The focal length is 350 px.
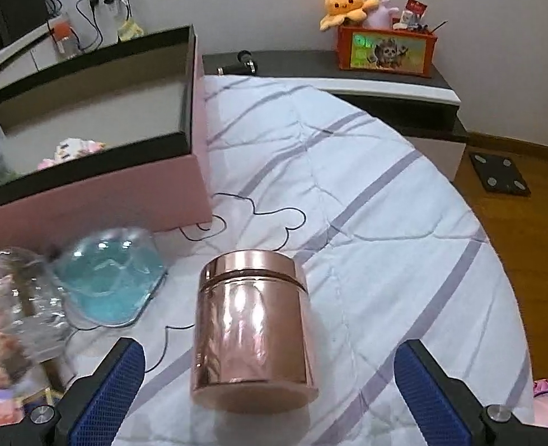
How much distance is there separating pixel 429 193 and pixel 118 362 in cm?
19.2

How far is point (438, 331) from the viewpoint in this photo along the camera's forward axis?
0.453ft

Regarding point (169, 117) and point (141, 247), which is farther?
point (169, 117)

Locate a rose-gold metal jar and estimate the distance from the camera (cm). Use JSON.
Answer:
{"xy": [254, 328], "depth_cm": 10.9}

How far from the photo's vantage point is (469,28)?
41.35 inches

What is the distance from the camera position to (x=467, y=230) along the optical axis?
180mm

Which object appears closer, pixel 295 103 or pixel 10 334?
pixel 10 334

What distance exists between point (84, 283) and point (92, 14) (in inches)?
56.96

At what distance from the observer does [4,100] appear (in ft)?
0.982

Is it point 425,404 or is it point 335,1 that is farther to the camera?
point 335,1

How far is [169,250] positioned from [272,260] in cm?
7.8

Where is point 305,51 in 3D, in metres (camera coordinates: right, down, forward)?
(0.121, -0.659, 1.205)

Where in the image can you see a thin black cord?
(254, 210)

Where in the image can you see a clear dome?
(24, 298)

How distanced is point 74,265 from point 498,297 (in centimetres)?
22.0

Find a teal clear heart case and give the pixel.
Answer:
[113,275]

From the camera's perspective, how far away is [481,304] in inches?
5.73

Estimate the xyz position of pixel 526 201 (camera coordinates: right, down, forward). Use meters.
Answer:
(1.075, -0.113, 1.185)

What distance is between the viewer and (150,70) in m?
0.330

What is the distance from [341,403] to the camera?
0.122m

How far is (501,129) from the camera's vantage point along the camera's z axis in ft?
4.402
